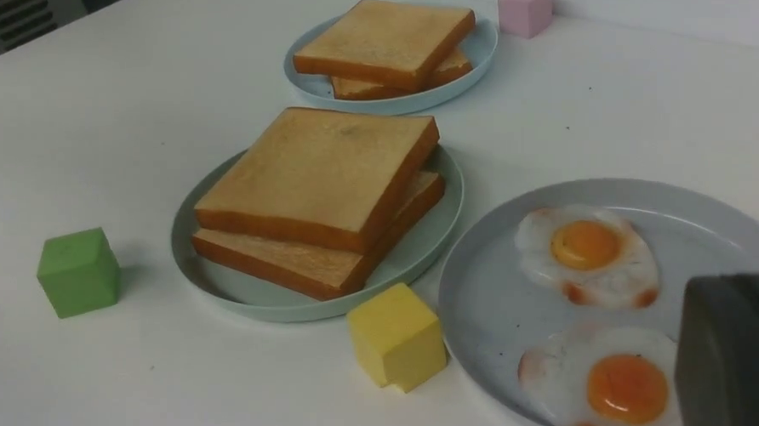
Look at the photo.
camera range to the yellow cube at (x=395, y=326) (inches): 14.8
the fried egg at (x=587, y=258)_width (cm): 7.8
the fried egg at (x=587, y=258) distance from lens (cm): 43.0
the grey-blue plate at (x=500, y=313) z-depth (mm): 416
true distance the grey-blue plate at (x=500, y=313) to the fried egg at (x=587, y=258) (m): 0.059
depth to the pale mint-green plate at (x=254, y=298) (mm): 452
